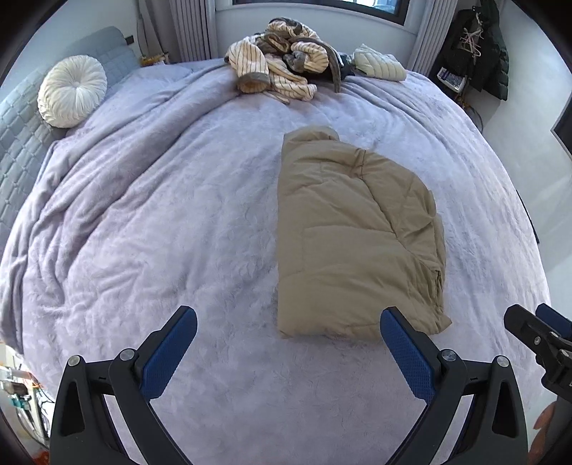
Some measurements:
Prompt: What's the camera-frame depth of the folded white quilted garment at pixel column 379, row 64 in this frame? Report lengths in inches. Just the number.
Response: 28.3

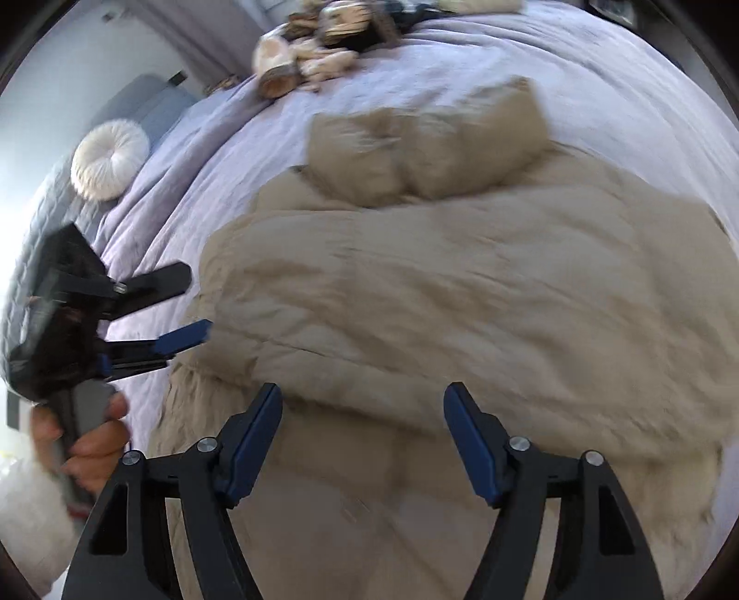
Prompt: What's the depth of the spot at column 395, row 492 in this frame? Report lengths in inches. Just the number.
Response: 5.7

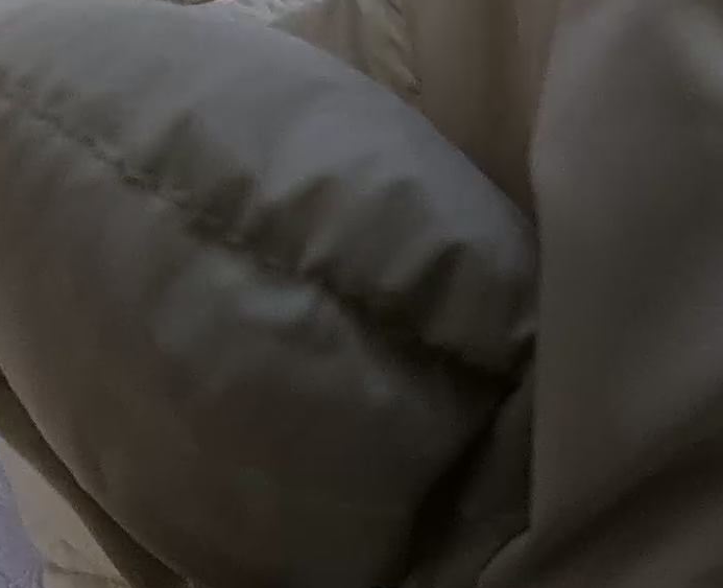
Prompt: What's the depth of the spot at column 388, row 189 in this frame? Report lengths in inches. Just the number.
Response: 2.8

